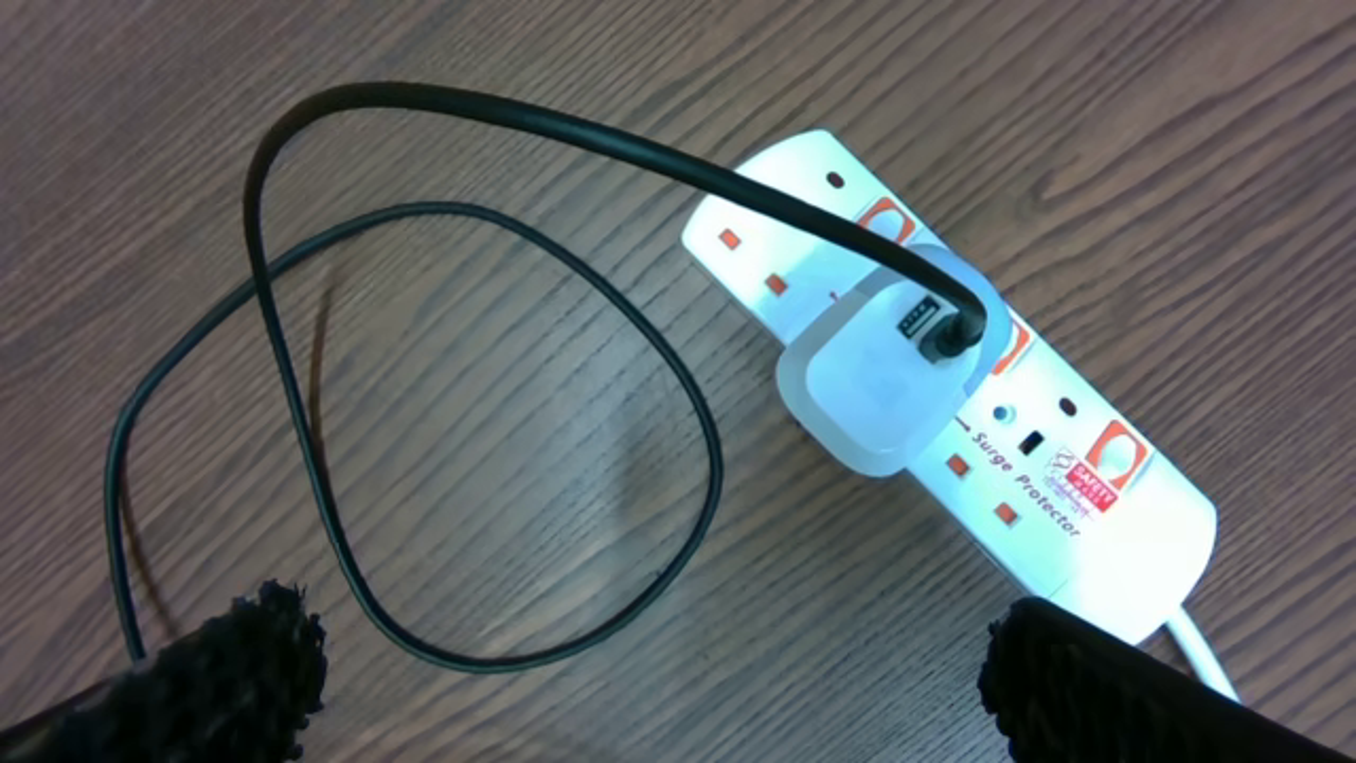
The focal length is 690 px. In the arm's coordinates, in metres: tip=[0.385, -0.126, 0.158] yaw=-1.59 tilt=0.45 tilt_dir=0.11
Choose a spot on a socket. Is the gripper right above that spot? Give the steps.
Socket: at (1071, 477)
Going straight down, the gripper lands at: (700, 477)
Gap right in the picture ≈ 0.125 m
Gap up in the picture ≈ 0.005 m
Picture right, in the arm's axes = (cos(yaw), sin(yaw)) = (cos(-1.59), sin(-1.59)) = (-0.019, -1.000)
Picture up, in the arm's axes = (-sin(yaw), cos(yaw)) = (1.000, -0.019)
Move = gap right * picture right + gap up * picture up = 0.125 * (-0.019, -1.000) + 0.005 * (1.000, -0.019) = (0.003, -0.125) m
New position = tip + move = (0.385, -0.126) + (0.003, -0.125) = (0.388, -0.251) m
Length of the move = sqrt(0.003^2 + (-0.125)^2) = 0.125 m
Lined up (within 0.02 m)? 0.125 >= 0.02, so no
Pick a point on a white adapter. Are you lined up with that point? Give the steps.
White adapter: at (878, 380)
Going straight down, the gripper lands at: (700, 477)
Gap right in the picture ≈ 0.053 m
Gap up in the picture ≈ 0.037 m
Picture right, in the arm's axes = (cos(yaw), sin(yaw)) = (cos(-1.59), sin(-1.59)) = (-0.019, -1.000)
Picture up, in the arm's axes = (-sin(yaw), cos(yaw)) = (1.000, -0.019)
Move = gap right * picture right + gap up * picture up = 0.053 * (-0.019, -1.000) + 0.037 * (1.000, -0.019) = (0.036, -0.054) m
New position = tip + move = (0.385, -0.126) + (0.036, -0.054) = (0.421, -0.180) m
Length of the move = sqrt(0.036^2 + (-0.054)^2) = 0.065 m
Lined up (within 0.02 m)? 0.065 >= 0.02, so no
